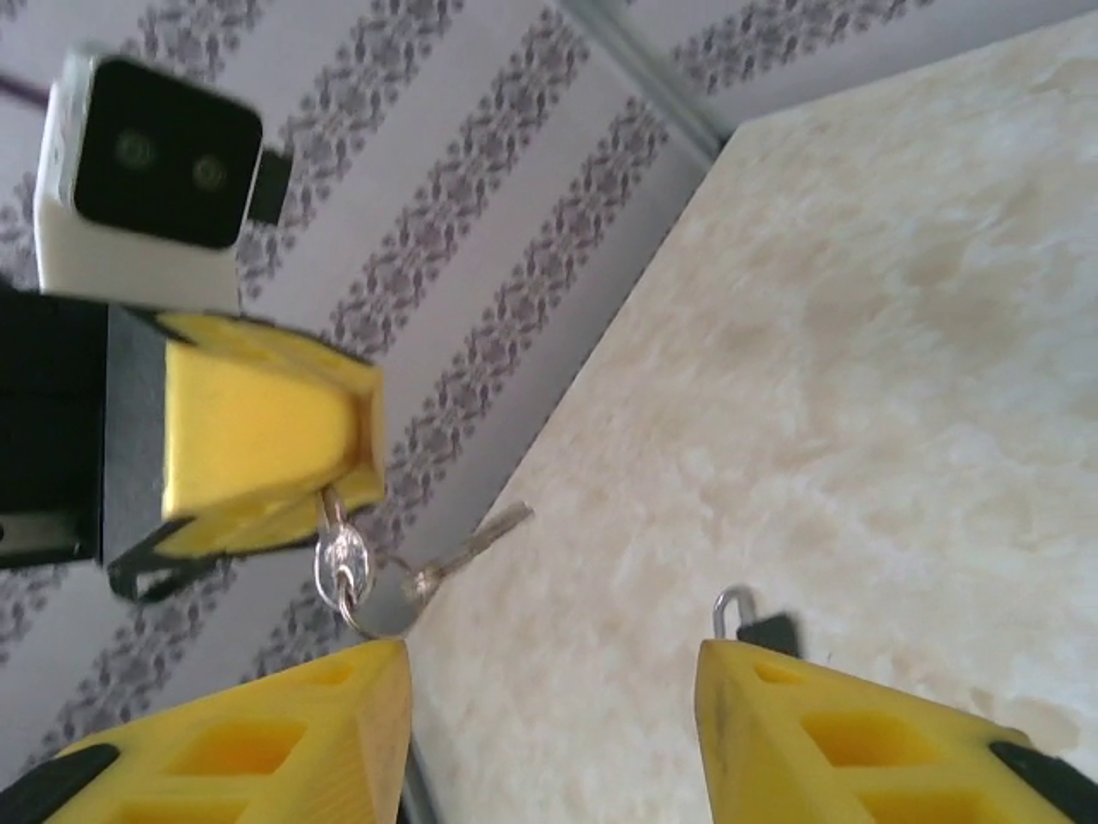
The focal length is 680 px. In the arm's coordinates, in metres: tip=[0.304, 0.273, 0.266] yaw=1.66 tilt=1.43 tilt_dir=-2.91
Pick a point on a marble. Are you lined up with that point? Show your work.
Marble: at (832, 411)
Spot straight below the gripper: below the picture
Gap right in the picture ≈ 0.002 m
Gap up in the picture ≈ 0.288 m
Picture right, in the arm's axes = (cos(yaw), sin(yaw)) = (cos(1.66), sin(1.66)) = (-0.089, 0.996)
Picture up, in the arm's axes = (-sin(yaw), cos(yaw)) = (-0.996, -0.089)
Move = gap right * picture right + gap up * picture up = 0.002 * (-0.089, 0.996) + 0.288 * (-0.996, -0.089) = (-0.287, -0.024) m
Target = tip + move = (0.304, 0.273) + (-0.287, -0.024) = (0.017, 0.249) m
Length of the move = sqrt((-0.287)^2 + (-0.024)^2) = 0.288 m
Lined up (within 0.02 m)? 0.288 >= 0.02, so no
